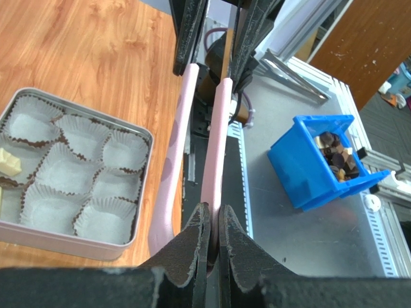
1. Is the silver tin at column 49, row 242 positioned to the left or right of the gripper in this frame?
left
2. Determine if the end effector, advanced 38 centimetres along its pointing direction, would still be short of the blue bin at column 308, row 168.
no
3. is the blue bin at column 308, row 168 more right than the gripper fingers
yes
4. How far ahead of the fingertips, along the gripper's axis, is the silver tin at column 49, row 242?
roughly 7.8 centimetres
